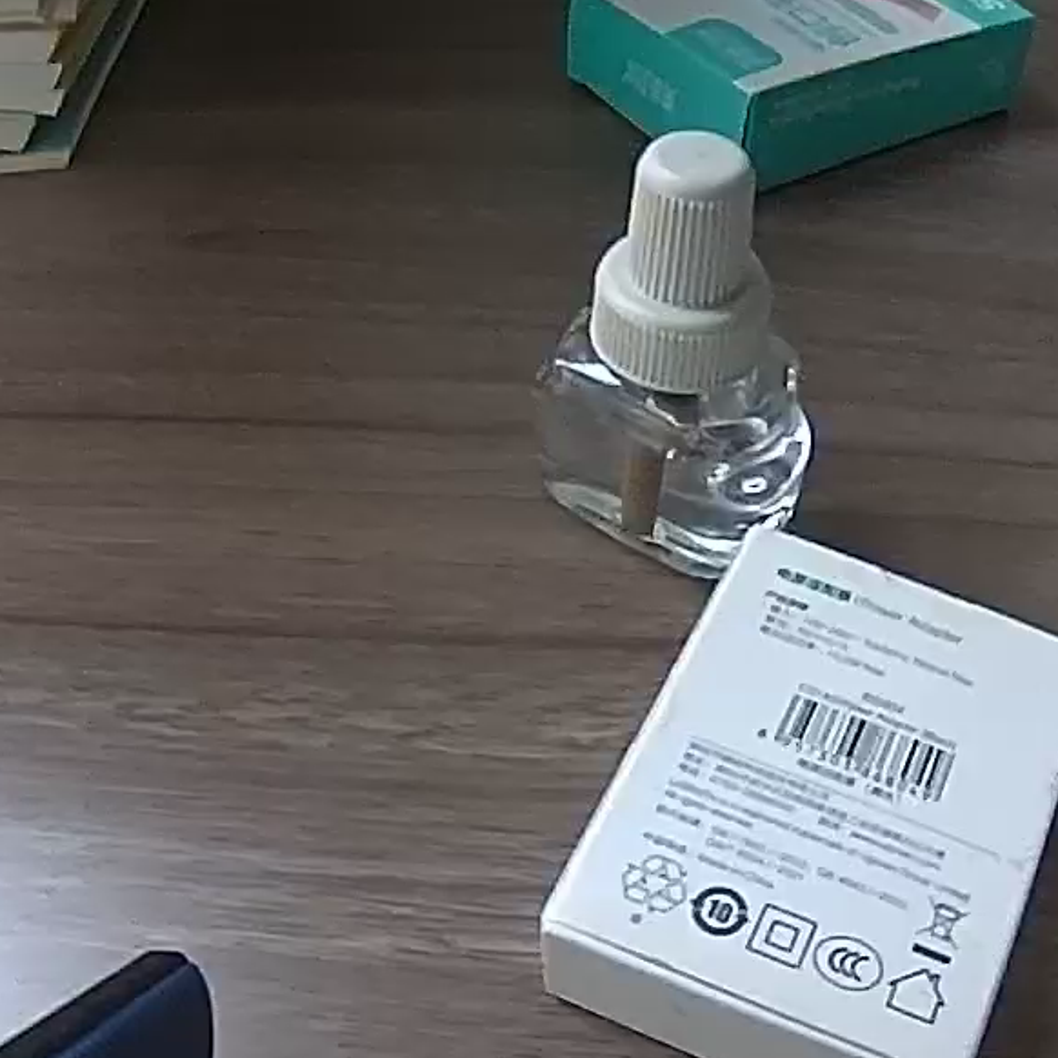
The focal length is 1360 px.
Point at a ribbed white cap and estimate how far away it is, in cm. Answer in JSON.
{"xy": [682, 295], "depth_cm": 19.7}
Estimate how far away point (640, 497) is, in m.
0.228
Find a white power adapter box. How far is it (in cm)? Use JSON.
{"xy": [795, 886], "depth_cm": 17.8}
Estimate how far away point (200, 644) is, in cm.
22.5
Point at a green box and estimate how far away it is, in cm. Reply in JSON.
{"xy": [835, 40], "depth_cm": 29.8}
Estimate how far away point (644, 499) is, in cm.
22.7
